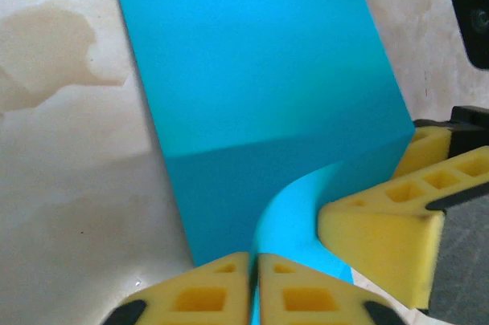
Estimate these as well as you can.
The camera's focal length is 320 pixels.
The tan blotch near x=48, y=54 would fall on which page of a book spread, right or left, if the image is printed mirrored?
right

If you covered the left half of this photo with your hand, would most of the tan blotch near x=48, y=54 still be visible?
no

